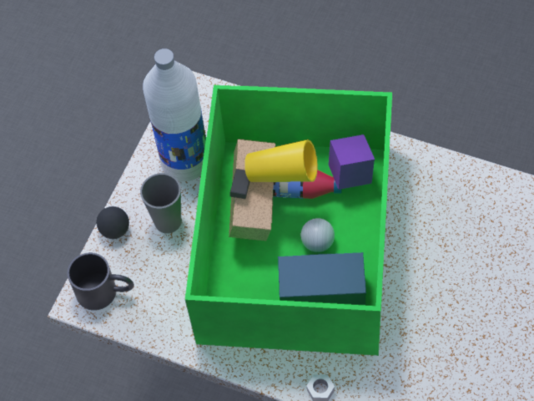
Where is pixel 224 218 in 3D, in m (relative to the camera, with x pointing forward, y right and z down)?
(2.289, -0.073, 0.031)

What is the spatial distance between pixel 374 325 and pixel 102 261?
18.57 inches

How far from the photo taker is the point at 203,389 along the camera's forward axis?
9.130 ft

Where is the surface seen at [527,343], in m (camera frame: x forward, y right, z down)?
(2.145, 0.422, 0.232)

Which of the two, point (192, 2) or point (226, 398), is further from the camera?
point (192, 2)

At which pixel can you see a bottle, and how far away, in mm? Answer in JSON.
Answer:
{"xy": [175, 116], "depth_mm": 2157}

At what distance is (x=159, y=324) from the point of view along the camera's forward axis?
7.212 ft

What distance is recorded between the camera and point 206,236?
2.18 metres

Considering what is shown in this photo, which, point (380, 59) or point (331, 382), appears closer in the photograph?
point (331, 382)

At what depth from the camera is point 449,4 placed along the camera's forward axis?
10.670ft

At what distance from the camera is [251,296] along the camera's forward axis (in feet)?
7.26

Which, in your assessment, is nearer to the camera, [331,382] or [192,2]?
[331,382]

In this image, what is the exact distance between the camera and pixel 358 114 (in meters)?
2.25

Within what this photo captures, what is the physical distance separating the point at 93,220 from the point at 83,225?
27 mm

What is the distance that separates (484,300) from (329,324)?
0.29 m

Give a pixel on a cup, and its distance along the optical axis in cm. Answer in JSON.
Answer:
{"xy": [163, 201], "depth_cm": 228.2}

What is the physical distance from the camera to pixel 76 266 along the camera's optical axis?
2.20 meters

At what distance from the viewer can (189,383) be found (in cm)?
279.1

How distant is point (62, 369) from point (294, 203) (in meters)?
0.80
